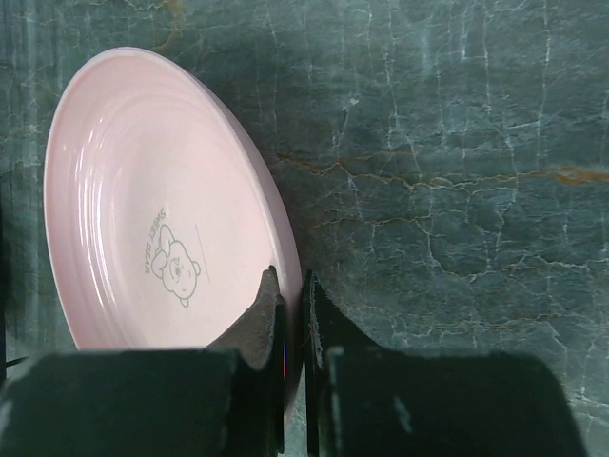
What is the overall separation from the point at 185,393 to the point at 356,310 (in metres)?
0.147

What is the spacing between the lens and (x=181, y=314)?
0.204 meters

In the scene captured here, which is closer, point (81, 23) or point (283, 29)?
point (283, 29)

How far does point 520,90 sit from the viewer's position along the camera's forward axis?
131 mm

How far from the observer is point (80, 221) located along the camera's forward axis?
0.740 feet

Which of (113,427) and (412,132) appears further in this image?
(412,132)

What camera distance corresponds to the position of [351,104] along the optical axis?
0.156 meters

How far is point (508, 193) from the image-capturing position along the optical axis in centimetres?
13.8

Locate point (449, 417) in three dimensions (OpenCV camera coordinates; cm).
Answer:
(1.2, 1.6, 3.0)

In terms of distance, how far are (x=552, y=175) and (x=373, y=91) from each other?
0.073m

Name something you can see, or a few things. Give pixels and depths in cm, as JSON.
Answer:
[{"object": "dish", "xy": [152, 190], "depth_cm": 19.6}]

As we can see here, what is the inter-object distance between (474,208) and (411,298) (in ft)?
0.151

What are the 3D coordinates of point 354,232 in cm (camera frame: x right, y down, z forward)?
(2.3, 0.2, 16.6)

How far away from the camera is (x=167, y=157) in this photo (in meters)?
0.182

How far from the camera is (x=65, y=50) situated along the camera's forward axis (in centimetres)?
22.3

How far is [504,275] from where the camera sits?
14.4cm

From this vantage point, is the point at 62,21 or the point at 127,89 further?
the point at 62,21

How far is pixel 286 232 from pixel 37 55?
228 mm
